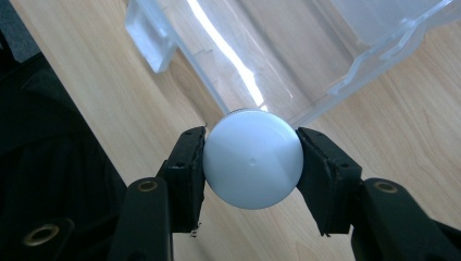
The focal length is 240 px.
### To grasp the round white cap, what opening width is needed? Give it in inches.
Approx. 1.5 in.

